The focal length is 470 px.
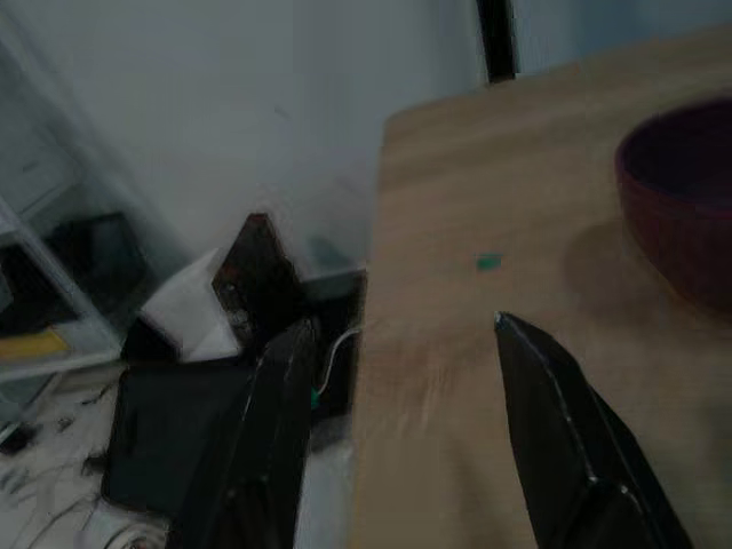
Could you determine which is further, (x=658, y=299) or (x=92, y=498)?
(x=92, y=498)

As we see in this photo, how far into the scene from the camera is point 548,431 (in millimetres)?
79

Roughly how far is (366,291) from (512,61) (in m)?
0.664

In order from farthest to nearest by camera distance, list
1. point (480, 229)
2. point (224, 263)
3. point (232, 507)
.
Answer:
1. point (224, 263)
2. point (480, 229)
3. point (232, 507)

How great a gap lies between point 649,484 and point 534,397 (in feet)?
0.077

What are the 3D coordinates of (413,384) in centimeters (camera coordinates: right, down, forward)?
(1.9, 5.4, 21.7)

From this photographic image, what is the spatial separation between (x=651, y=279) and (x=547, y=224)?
0.231 feet

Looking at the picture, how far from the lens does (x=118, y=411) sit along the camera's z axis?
3.771 ft

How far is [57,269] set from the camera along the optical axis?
108.1cm

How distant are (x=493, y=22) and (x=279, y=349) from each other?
82.1 centimetres

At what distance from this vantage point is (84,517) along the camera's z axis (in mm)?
1074

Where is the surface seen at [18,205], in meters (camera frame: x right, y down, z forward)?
(-0.776, -0.138, 1.021)

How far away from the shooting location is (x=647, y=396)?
0.582 ft

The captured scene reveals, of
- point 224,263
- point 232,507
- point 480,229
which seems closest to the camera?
point 232,507

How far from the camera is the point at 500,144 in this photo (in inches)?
14.83

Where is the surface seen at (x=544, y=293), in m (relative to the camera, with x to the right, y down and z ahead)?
(0.086, 0.012, 0.236)

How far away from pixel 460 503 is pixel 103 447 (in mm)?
1356

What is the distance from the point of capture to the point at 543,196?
30.3 centimetres

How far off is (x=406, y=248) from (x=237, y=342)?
2.738 feet

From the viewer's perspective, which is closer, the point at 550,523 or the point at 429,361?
the point at 550,523

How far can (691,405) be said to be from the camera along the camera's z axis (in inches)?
6.70

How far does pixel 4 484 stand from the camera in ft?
4.025

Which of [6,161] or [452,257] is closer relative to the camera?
[452,257]
